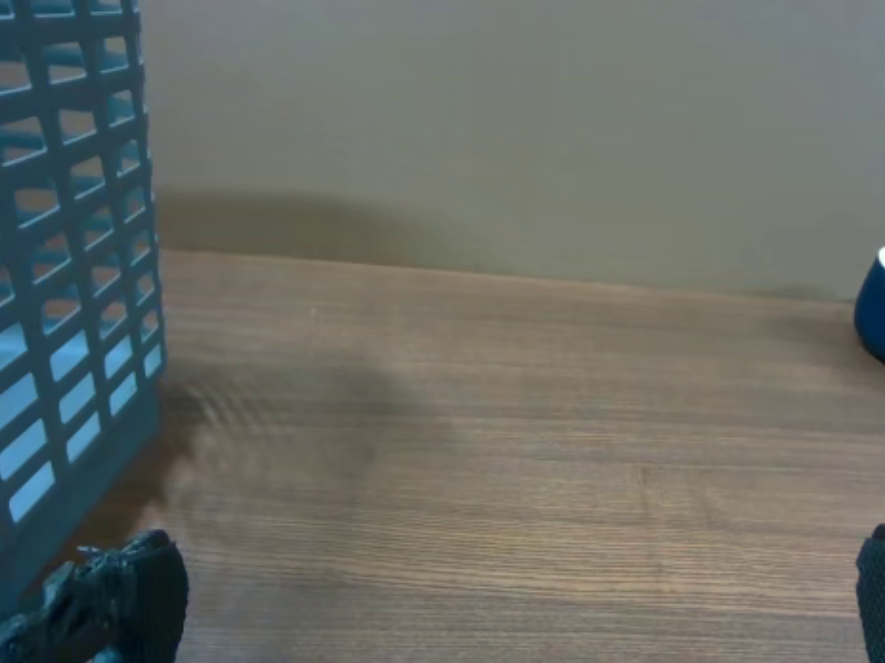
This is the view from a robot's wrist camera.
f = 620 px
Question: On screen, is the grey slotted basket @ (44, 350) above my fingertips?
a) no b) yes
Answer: b

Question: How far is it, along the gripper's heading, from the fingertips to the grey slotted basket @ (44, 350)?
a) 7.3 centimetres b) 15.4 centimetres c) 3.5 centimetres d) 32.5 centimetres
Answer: b

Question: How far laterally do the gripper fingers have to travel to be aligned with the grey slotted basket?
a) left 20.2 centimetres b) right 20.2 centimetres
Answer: a

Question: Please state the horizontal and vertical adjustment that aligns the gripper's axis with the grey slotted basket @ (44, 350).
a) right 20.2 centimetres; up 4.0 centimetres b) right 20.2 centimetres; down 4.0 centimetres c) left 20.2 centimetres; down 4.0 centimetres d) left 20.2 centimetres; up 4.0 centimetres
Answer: c

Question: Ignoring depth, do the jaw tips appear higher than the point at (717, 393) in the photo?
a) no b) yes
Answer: a

